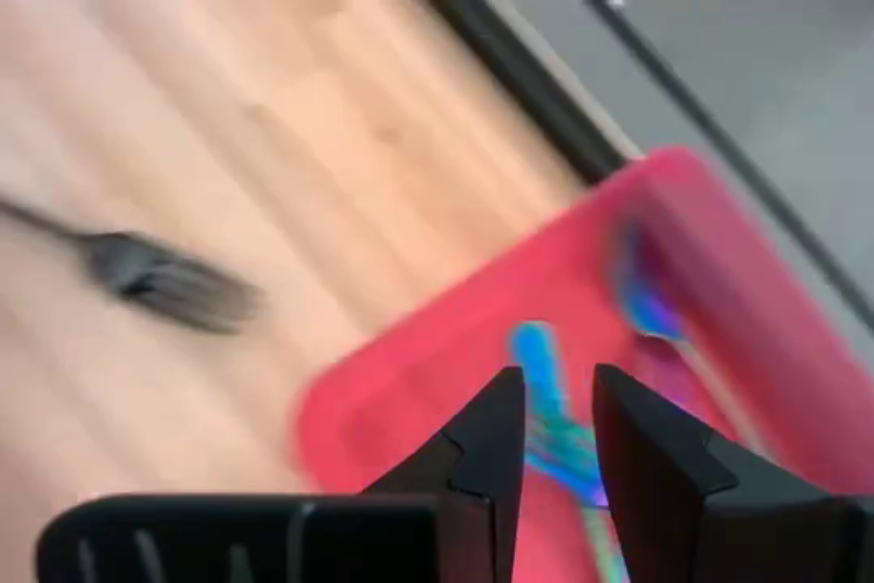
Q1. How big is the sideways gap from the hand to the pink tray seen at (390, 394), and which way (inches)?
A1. That's 2.4 in left.

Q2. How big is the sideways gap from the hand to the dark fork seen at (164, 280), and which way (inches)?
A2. That's 5.8 in left.

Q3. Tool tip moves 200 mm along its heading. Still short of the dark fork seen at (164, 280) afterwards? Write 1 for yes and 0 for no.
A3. 0

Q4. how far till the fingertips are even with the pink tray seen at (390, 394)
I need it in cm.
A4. The pink tray seen at (390, 394) is 9.4 cm ahead.

